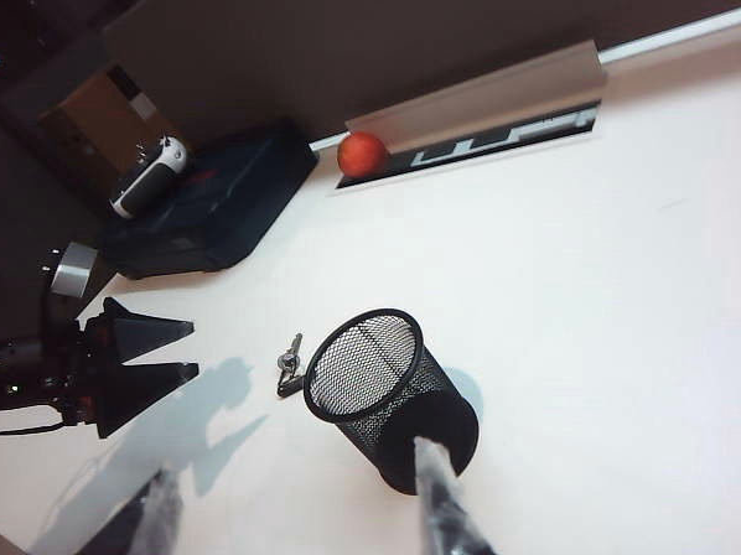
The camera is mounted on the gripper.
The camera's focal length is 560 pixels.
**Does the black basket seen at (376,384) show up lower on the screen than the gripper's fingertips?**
No.

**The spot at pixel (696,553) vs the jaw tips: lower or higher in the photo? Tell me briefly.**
In the photo, the spot at pixel (696,553) appears lower than the jaw tips.

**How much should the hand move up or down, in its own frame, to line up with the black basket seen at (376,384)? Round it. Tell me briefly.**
Shift 0.22 m down.

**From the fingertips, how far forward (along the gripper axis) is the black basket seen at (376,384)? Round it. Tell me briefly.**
0.25 m more.

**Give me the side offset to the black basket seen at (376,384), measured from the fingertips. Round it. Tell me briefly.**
0.02 m right or so.

